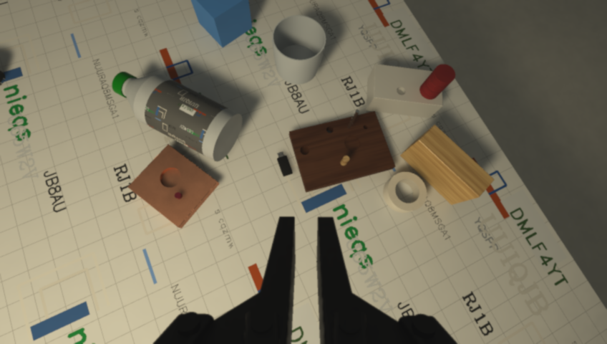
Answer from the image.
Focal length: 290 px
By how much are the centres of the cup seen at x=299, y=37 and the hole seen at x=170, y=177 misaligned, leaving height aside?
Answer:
About 23.8cm.
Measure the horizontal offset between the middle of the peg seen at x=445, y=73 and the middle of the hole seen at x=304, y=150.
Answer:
About 18.6cm.
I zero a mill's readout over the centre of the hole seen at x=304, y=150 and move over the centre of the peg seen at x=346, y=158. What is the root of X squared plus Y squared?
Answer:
About 5.4cm.
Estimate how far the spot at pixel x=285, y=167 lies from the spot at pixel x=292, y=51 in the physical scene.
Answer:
About 17.9cm.
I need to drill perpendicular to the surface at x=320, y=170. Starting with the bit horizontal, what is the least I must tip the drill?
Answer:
About 90°.
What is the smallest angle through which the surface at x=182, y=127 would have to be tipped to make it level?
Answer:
About 38°.
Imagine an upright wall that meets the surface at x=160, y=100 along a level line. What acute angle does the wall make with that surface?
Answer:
About 80°.
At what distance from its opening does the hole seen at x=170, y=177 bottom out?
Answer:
About 0.7cm.
